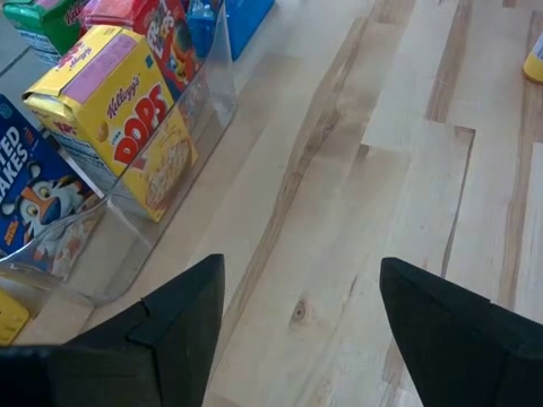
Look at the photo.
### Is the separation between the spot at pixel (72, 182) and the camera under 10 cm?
No.

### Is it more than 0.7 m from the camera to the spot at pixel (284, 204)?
No.

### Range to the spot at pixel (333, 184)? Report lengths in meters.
0.298

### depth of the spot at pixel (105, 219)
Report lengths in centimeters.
30.0

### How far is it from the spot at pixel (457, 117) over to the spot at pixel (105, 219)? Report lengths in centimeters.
31.3

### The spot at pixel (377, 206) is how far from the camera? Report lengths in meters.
0.283

